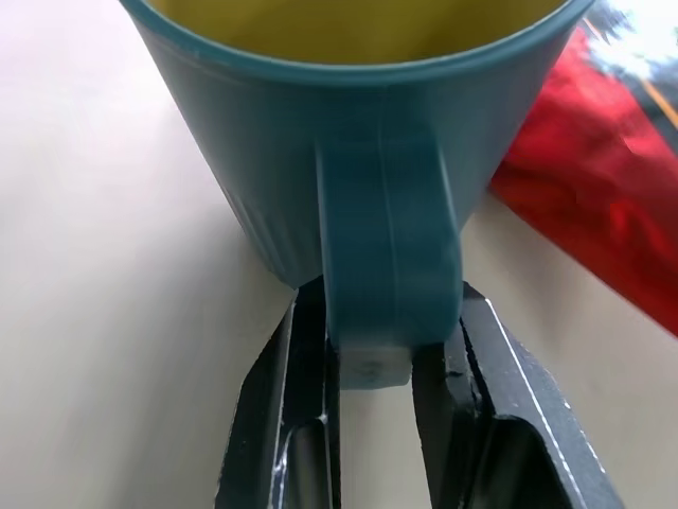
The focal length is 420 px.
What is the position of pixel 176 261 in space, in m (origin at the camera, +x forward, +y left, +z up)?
(0.143, 0.054, -0.003)

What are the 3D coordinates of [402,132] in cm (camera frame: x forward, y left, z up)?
(6.0, -1.0, 1.7)

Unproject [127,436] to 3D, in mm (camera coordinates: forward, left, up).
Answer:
(120, 59, -53)

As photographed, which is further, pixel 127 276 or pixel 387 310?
pixel 127 276

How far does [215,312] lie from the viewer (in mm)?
137

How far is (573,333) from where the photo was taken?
13.9 centimetres

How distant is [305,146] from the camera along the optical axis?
0.06 m

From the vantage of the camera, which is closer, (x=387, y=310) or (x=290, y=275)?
(x=387, y=310)

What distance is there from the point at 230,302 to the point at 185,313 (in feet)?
0.05

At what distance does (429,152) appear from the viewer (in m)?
0.06

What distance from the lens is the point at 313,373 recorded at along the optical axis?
0.197ft

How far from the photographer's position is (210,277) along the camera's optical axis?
0.467 feet

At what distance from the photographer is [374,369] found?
0.249 feet

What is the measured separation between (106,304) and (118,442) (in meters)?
0.04

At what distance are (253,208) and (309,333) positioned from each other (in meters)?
0.04

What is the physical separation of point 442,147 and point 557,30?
0.02 m

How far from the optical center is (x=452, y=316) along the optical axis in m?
0.06

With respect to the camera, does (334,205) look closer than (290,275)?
Yes

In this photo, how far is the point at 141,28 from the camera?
0.203ft

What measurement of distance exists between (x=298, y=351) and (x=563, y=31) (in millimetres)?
62
